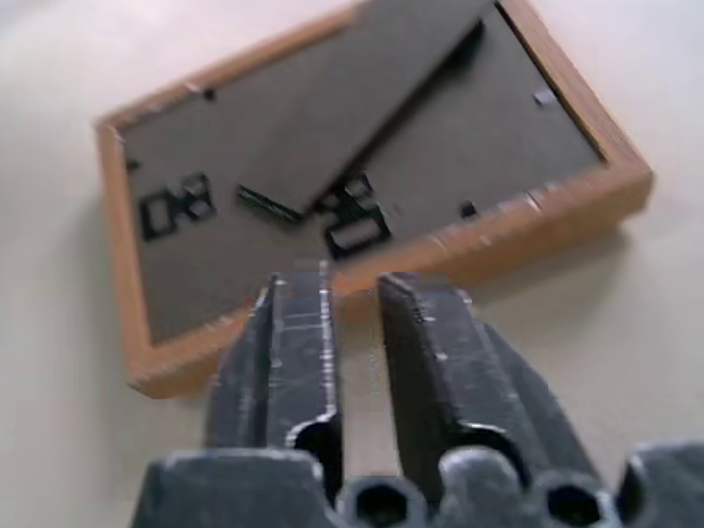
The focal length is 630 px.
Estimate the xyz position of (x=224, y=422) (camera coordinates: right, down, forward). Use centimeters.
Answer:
(-1.3, 1.7, 6.5)

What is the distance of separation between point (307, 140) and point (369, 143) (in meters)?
0.022

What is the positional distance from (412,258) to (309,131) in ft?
0.206

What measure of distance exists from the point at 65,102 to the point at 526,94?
214 millimetres

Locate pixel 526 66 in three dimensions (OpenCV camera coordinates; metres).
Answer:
(0.057, -0.065, 0.210)

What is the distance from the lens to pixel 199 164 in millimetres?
224

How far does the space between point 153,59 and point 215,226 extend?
128mm

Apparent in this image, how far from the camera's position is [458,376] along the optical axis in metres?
0.071

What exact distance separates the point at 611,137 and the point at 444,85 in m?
0.057

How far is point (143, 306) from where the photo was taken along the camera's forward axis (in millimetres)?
200

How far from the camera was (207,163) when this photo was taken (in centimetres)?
22.4

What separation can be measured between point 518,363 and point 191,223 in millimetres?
158

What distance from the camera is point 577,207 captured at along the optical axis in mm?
182

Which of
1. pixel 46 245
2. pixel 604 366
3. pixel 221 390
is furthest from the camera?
pixel 46 245

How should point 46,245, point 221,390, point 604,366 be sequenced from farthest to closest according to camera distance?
point 46,245, point 604,366, point 221,390

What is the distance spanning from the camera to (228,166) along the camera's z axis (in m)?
0.221

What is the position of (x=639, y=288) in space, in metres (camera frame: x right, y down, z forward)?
(0.085, 0.007, 0.190)

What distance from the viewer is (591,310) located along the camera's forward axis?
0.190 metres

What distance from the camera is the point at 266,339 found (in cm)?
7.8

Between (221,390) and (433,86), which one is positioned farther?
(433,86)

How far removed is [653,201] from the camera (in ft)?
0.671
